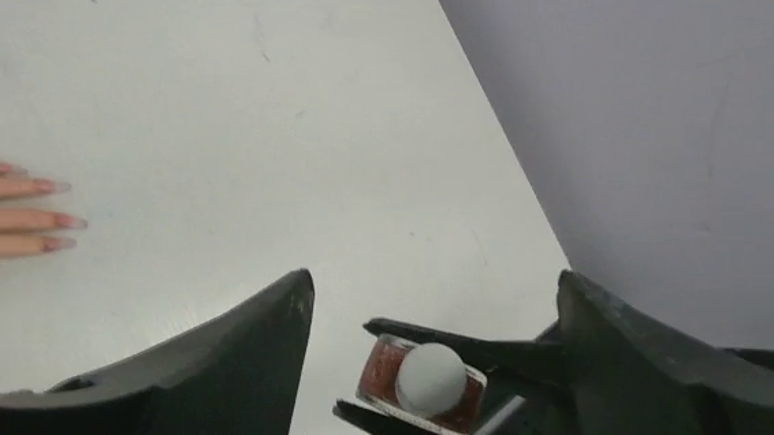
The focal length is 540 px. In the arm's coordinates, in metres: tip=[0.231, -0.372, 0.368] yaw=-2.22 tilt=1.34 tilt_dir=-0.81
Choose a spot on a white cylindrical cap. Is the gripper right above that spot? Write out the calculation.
White cylindrical cap: pixel (432, 376)
Spot straight below the gripper: (180, 386)
Offset right in the image ≈ 0.007 m
Offset up in the image ≈ -0.024 m
Image right, in the arm's axes = (cos(yaw), sin(yaw)) = (cos(-2.22), sin(-2.22)) = (-0.605, -0.797)
Image up, in the arm's axes = (-sin(yaw), cos(yaw)) = (0.797, -0.605)
Move = offset right × image right + offset up × image up = 0.007 × (-0.605, -0.797) + (-0.024) × (0.797, -0.605) = (-0.023, 0.009) m
New position = tip + move = (0.231, -0.372) + (-0.023, 0.009) = (0.208, -0.363) m
Length of the move = √((-0.023)² + 0.009²) = 0.025 m
Lined up (within 0.02 m)? 0.025 ≥ 0.02, so no
